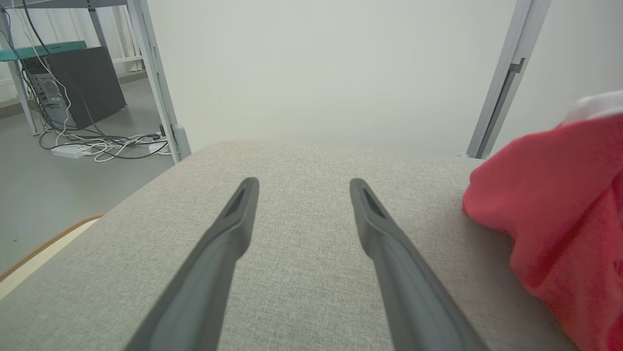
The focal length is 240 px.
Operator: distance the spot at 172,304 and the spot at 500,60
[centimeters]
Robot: Roughly 74.6cm in a straight line.
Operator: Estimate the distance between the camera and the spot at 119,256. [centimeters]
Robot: Approximately 23.2cm.
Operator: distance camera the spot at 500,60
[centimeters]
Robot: It's roughly 54.6cm from the lens.
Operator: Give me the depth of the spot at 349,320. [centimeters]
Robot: Its depth is about 17.5cm.
